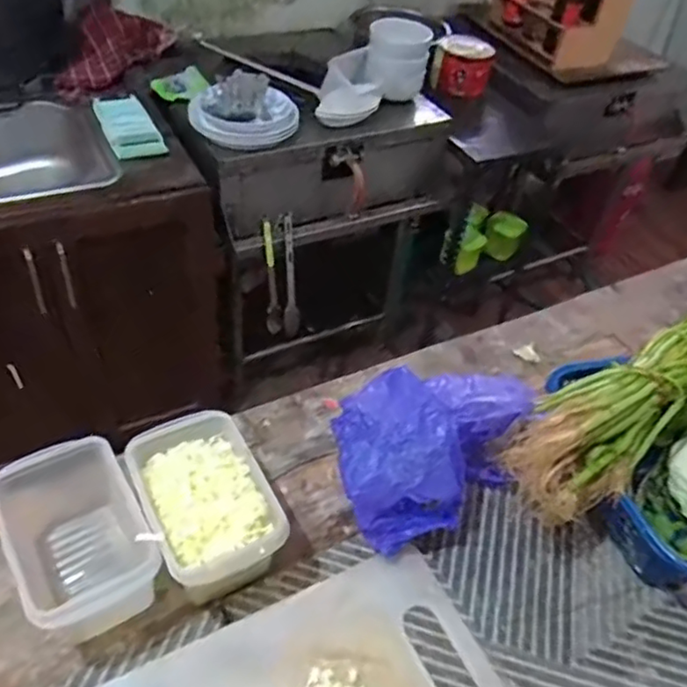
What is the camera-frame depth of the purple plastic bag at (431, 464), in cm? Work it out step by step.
Edge pixels: (339, 406), (534, 406)
Physical size across the view ≈ 19.9 cm
Size in the image = 534 - 339 = 195 px
Focal length ≈ 640 px
Distance = focal length * physical size / size in the image = 640 * 19.9 / 195 = 65.3 cm
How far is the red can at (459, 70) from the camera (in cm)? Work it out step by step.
Edge pixels: (431, 63), (493, 63)
Physical size across the view ≈ 15.8 cm
Size in the image = 493 - 431 = 62 px
Distance = focal length * physical size / size in the image = 640 * 15.8 / 62 = 163.1 cm
